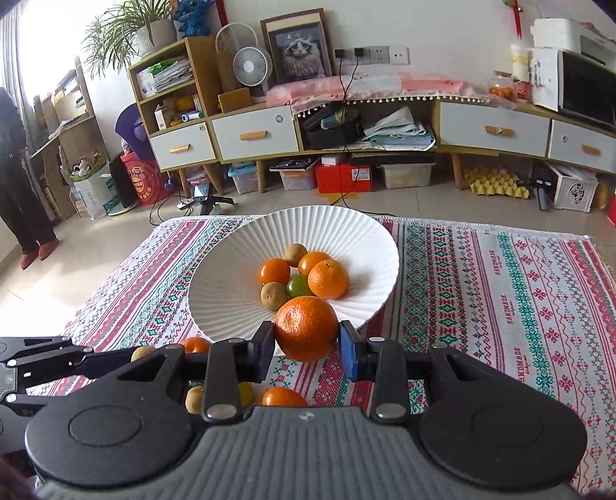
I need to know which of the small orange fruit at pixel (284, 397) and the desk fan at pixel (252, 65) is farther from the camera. The desk fan.
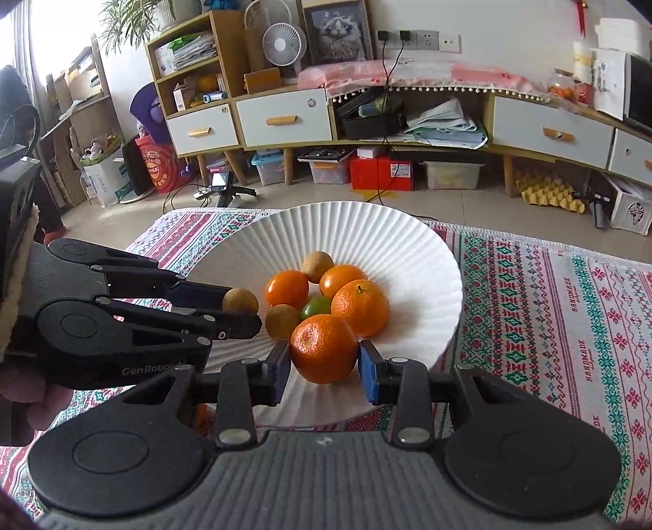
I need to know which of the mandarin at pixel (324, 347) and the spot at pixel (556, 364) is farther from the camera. The spot at pixel (556, 364).
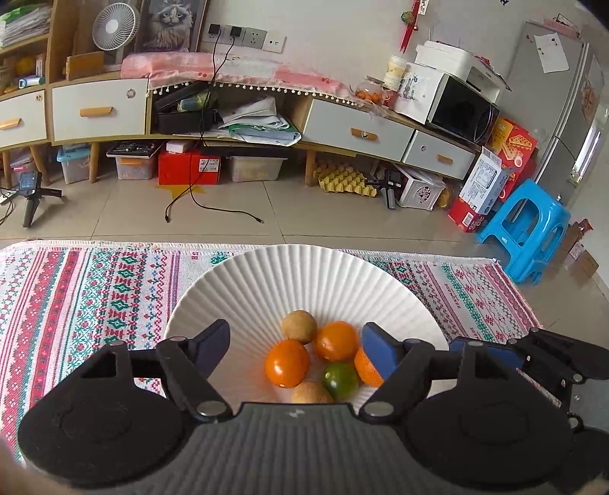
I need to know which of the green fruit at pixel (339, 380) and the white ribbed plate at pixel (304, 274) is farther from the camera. The white ribbed plate.
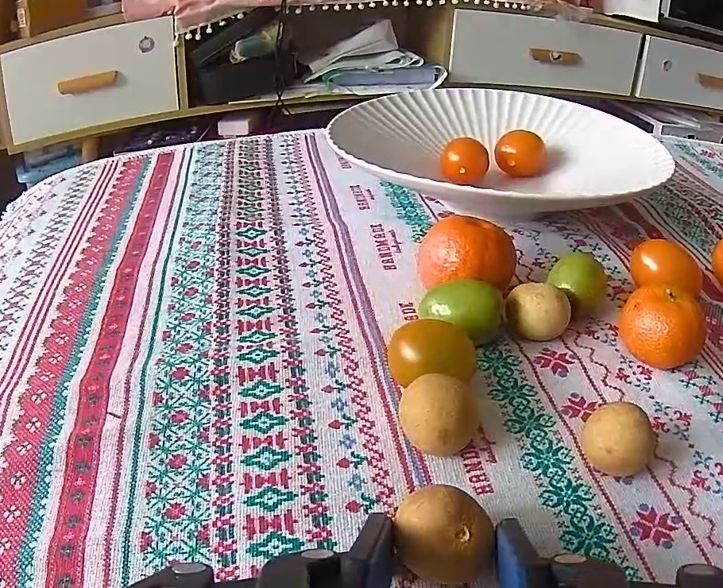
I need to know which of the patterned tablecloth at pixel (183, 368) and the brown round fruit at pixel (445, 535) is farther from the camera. The patterned tablecloth.
